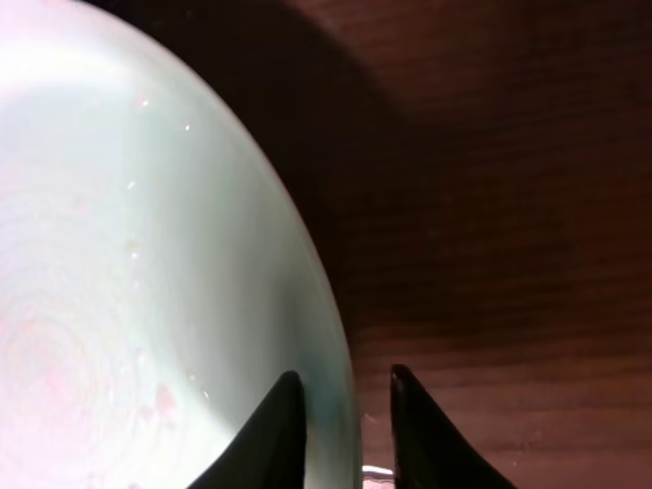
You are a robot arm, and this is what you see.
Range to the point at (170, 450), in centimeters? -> Roughly 12.0 centimeters from the viewpoint.
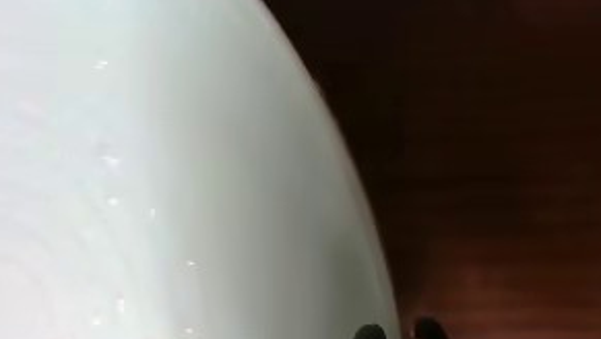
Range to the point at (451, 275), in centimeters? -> Roughly 14.5 centimeters from the viewpoint.
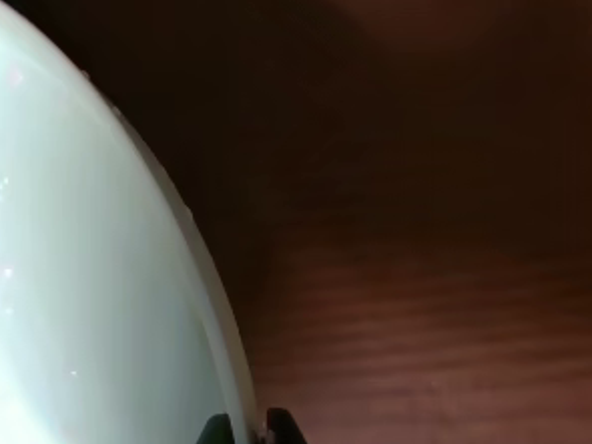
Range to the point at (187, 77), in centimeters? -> Roughly 18.0 centimeters from the viewpoint.
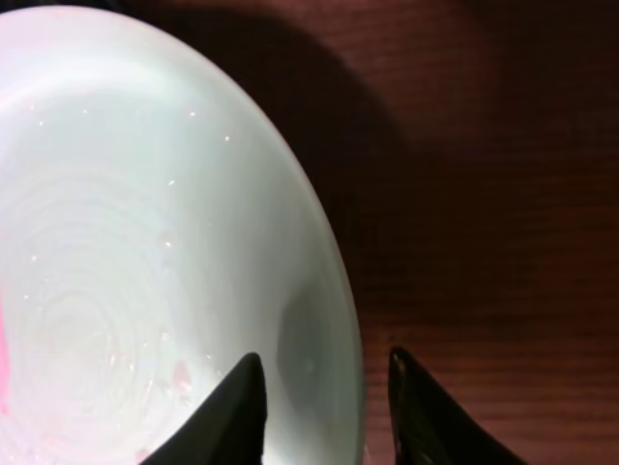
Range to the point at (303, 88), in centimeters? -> Roughly 13.9 centimeters from the viewpoint.
